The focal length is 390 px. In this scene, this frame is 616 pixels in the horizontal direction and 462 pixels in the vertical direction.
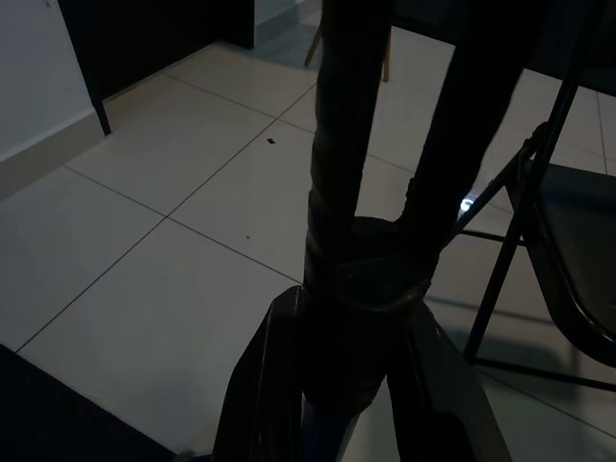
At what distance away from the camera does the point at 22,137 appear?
0.942 meters

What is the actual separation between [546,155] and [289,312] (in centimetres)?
62.0

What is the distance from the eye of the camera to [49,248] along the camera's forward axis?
2.892 feet

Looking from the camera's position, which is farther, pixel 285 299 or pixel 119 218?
pixel 119 218

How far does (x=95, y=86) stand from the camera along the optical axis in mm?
1052

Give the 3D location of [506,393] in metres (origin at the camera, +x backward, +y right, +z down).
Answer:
(-0.809, 0.417, 0.335)

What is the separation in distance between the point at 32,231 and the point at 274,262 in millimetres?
564

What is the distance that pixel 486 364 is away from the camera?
27.06 inches

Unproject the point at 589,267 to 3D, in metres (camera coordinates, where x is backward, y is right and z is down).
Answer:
(-0.526, 0.384, 0.048)

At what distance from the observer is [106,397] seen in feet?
2.302

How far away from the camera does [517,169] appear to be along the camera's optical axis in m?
0.642

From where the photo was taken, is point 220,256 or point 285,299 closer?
point 285,299

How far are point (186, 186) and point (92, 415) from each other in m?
0.578

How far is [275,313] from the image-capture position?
0.084 m

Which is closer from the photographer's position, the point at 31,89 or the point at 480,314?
the point at 480,314

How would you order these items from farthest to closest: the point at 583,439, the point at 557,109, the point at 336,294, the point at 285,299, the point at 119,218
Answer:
1. the point at 119,218
2. the point at 583,439
3. the point at 557,109
4. the point at 285,299
5. the point at 336,294

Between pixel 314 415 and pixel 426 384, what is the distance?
0.037 metres

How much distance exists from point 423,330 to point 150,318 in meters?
0.819

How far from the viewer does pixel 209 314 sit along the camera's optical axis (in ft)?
2.703

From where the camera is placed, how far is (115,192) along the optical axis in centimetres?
100.9

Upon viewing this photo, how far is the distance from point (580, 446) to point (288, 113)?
1166 mm

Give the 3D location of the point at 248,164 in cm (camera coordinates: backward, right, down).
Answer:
(-114.1, -16.6, -19.5)

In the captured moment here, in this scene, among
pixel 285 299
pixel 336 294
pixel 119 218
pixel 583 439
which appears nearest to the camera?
pixel 336 294
